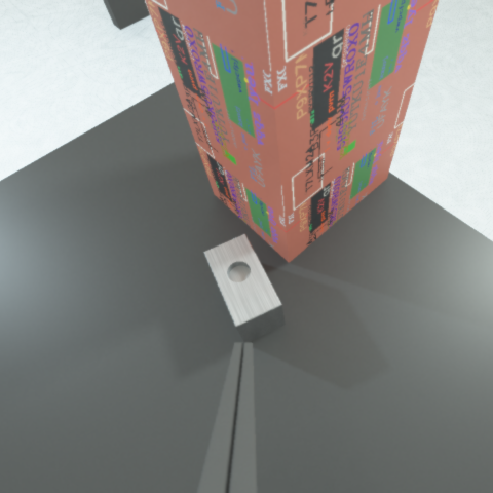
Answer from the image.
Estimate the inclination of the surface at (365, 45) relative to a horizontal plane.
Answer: Roughly 90°.
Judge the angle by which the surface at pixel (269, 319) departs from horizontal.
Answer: Roughly 90°.
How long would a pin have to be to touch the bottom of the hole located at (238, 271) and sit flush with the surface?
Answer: Roughly 0.7 cm.
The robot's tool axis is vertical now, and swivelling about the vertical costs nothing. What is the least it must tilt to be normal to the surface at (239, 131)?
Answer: Roughly 90°.
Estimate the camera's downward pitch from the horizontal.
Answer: Roughly 58°.
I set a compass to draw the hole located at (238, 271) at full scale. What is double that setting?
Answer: Roughly 1.7 cm.
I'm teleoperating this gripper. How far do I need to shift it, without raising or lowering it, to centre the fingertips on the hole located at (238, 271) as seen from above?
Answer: Roughly 8.5 cm.
